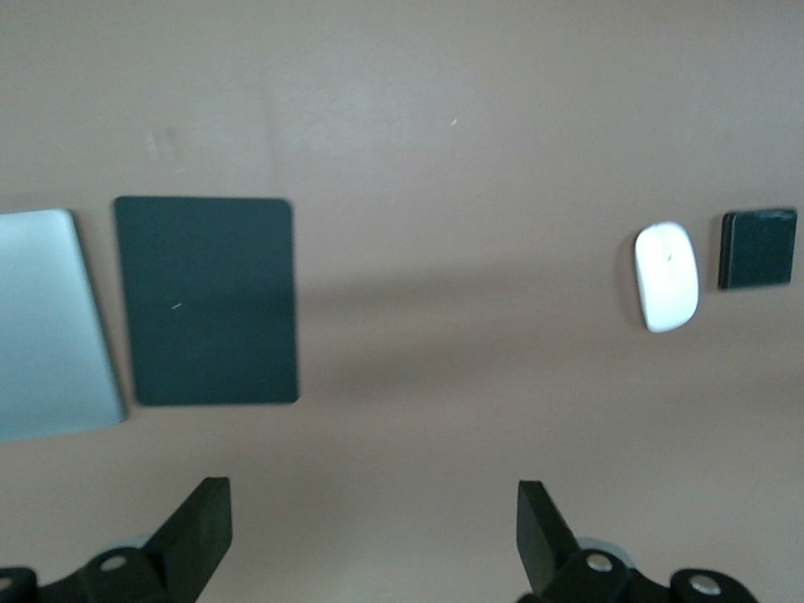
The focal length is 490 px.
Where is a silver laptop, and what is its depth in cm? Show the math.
Location: (57, 376)
Edge pixels: (39, 212), (63, 433)
Span in pixels = √((63 - 39)² + (433 - 212)²) = 222 px
Real span ≈ 21.3 cm
Distance = focal length · real span / span in pixels = 490 · 21.3 / 222 = 47.0 cm
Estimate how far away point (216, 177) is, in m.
0.447
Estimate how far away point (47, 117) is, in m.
0.421
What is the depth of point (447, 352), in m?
0.509
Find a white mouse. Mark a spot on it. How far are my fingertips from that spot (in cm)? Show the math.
Where the fingertips would meet: pixel (375, 491), depth ≈ 16.4 cm
White mouse: pixel (662, 250), depth ≈ 49.4 cm
Ahead = object depth - fingertip depth = 49.4 - 16.4 = 33.0 cm
Right of the fingertips ≈ 27.2 cm
Down from the fingertips ≈ -12.0 cm
Total distance = √(ahead² + right² + down²) = √(33.0² + 27.2² + (-12.0)²) = 44.4 cm
